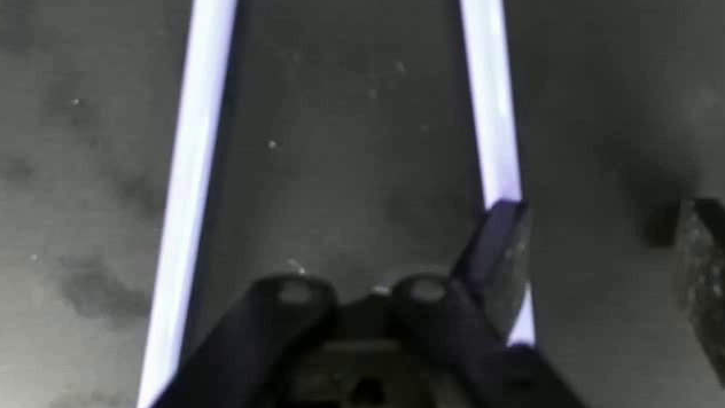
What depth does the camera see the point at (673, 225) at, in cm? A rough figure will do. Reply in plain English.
The estimated depth of the point at (673, 225) from the camera is 17 centimetres.
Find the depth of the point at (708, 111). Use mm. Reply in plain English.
Along the camera's viewing axis, the point at (708, 111) is 155 millimetres out.
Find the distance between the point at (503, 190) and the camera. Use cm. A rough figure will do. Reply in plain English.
Seen from the camera, the point at (503, 190) lies at a depth of 16 centimetres.
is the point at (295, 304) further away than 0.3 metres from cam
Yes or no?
no
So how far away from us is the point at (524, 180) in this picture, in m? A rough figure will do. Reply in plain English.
In this image, the depth of the point at (524, 180) is roughly 0.17 metres.
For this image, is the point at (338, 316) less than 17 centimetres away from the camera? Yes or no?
yes
